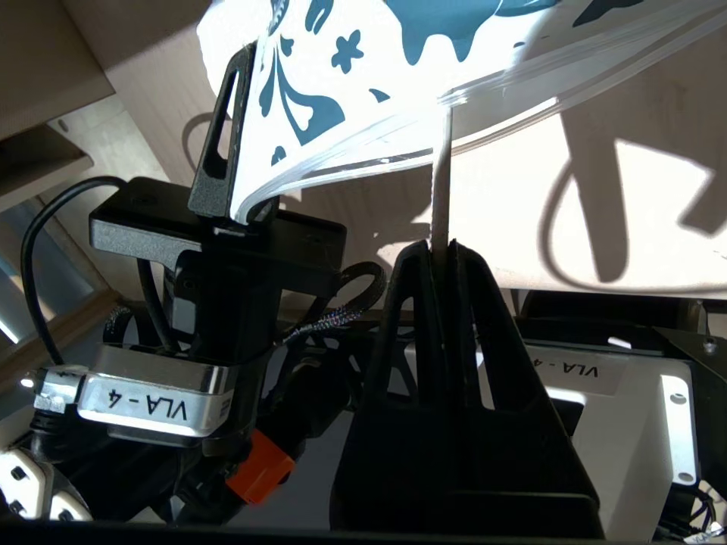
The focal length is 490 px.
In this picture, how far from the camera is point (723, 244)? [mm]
194 mm
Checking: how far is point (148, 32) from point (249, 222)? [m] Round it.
0.20 m
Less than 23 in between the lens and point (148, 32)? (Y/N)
Y
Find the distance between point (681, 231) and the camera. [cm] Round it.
20 cm
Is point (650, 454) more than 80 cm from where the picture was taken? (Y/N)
N
